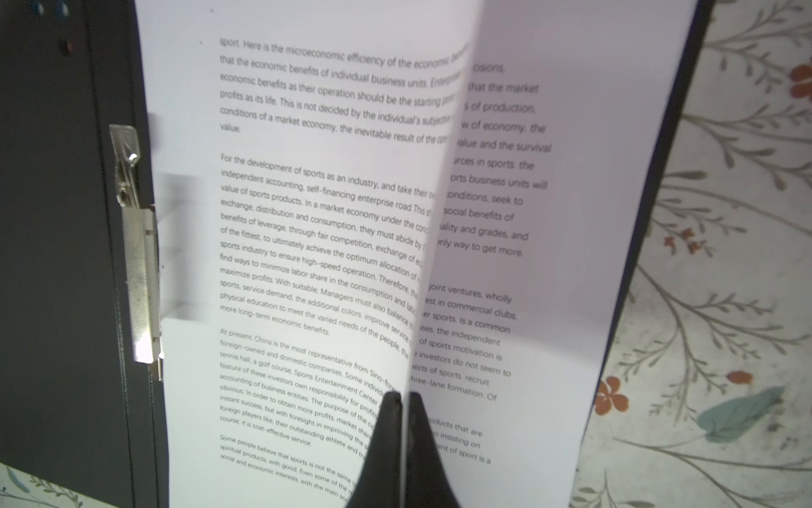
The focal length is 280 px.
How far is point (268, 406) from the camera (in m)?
0.154
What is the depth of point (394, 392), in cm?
9.0
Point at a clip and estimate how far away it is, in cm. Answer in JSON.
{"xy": [141, 282], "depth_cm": 12.5}
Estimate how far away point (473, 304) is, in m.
0.124
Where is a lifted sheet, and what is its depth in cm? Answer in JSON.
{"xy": [308, 220], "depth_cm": 12.9}
